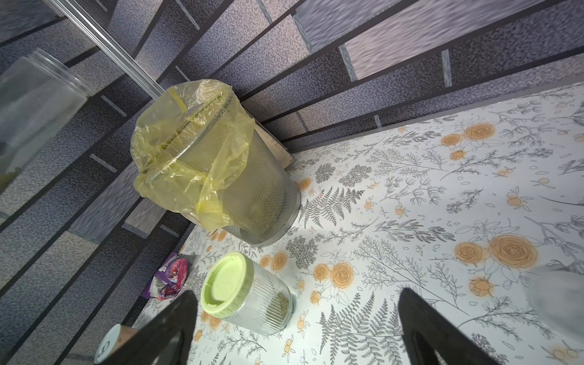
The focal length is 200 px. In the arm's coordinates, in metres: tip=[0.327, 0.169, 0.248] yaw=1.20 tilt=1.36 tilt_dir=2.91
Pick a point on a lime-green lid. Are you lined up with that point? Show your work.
Lime-green lid: at (230, 276)
Going straight down, the gripper lands: below the picture
Gap right in the picture ≈ -0.178 m
Gap up in the picture ≈ 0.099 m
Picture right, in the arm's axes = (cos(yaw), sin(yaw)) = (cos(1.20), sin(1.20)) = (0.362, 0.932)
Picture up, in the arm's axes = (-sin(yaw), cos(yaw)) = (-0.932, 0.362)
Move = gap right × picture right + gap up × picture up = -0.178 × (0.362, 0.932) + 0.099 × (-0.932, 0.362) = (-0.157, -0.130) m
Target = tip + move = (0.327, 0.169) + (-0.157, -0.130) = (0.170, 0.039) m
Length of the move = √((-0.157)² + (-0.130)²) = 0.204 m
Lined up (within 0.02 m)? 0.204 ≥ 0.02, so no
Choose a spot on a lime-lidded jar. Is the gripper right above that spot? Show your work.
Lime-lidded jar: at (246, 297)
Going straight down, the gripper lands: below the picture
Gap right in the picture ≈ -0.151 m
Gap up in the picture ≈ 0.072 m
Picture right, in the arm's axes = (cos(yaw), sin(yaw)) = (cos(1.20), sin(1.20)) = (0.362, 0.932)
Picture up, in the arm's axes = (-sin(yaw), cos(yaw)) = (-0.932, 0.362)
Move = gap right × picture right + gap up × picture up = -0.151 × (0.362, 0.932) + 0.072 × (-0.932, 0.362) = (-0.122, -0.115) m
Target = tip + move = (0.327, 0.169) + (-0.122, -0.115) = (0.205, 0.054) m
Length of the move = √((-0.122)² + (-0.115)²) = 0.168 m
Lined up (within 0.02 m)? 0.168 ≥ 0.02, so no
